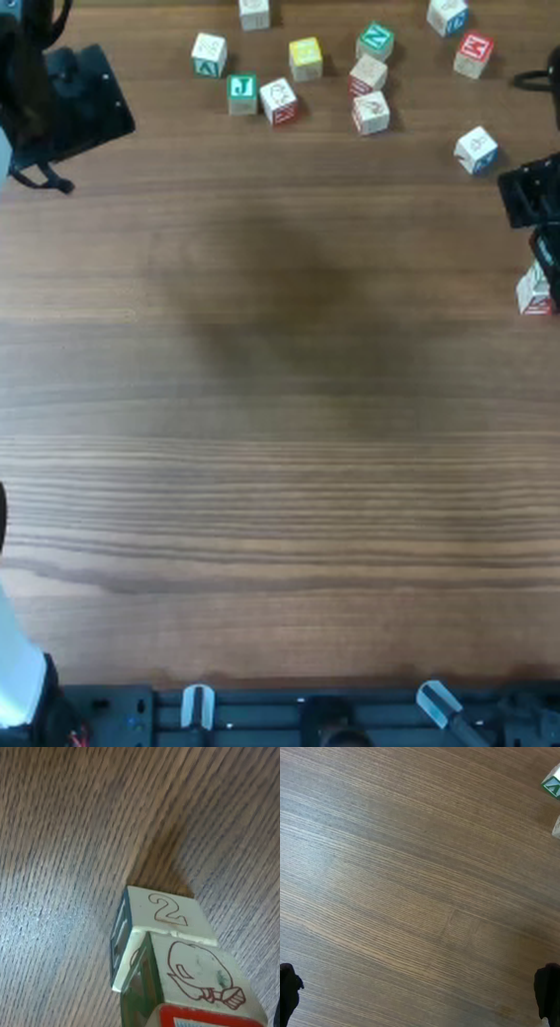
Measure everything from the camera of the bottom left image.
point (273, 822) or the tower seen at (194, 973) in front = tower seen at (194, 973)
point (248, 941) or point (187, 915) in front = point (187, 915)
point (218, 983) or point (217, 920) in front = point (218, 983)
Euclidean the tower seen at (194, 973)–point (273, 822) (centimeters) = 6.8
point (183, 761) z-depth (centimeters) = 11.0
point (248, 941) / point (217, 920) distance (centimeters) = 2.0
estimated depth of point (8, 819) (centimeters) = 11.3
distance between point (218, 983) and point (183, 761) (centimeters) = 7.3
